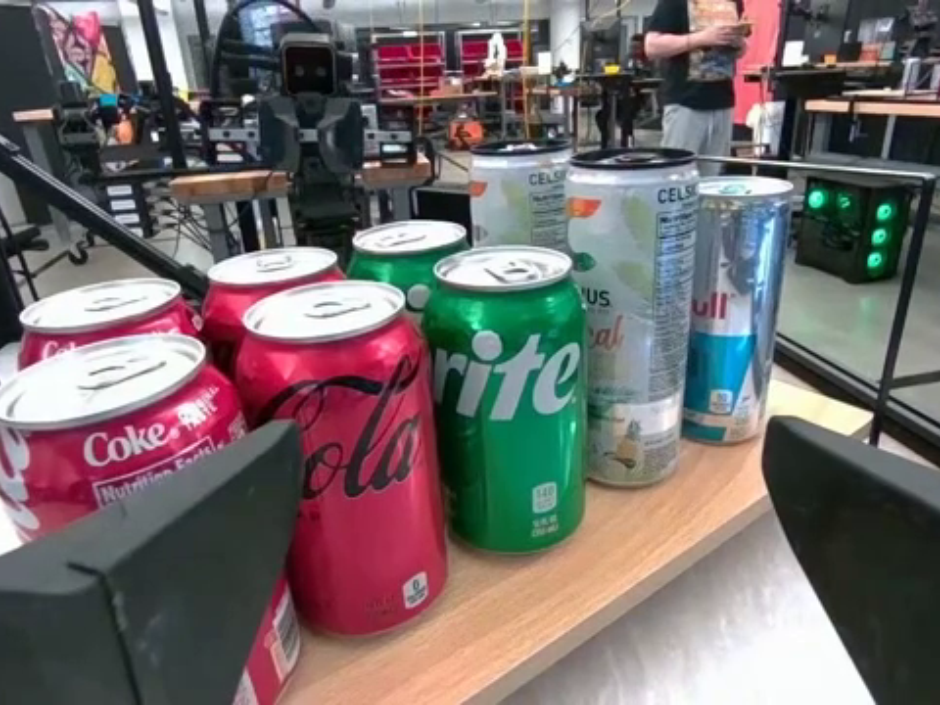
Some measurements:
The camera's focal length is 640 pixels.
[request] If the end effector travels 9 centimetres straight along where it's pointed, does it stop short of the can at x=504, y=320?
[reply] yes
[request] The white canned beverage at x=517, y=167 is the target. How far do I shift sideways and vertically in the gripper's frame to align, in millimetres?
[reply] Go 7 millimetres right and 34 millimetres up.
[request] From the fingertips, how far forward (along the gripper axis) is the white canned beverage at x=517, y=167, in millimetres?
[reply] I'd say 195 millimetres.
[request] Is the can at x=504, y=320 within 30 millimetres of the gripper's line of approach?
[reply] yes
